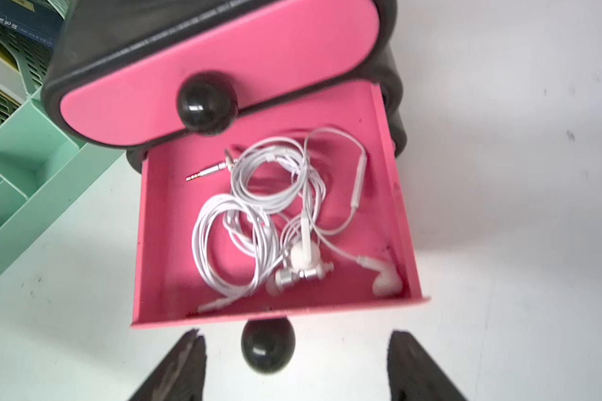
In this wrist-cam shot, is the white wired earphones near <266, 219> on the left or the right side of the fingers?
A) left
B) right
A
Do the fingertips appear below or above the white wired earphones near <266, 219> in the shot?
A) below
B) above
A
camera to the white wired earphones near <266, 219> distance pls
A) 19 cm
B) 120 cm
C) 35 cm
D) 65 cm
A
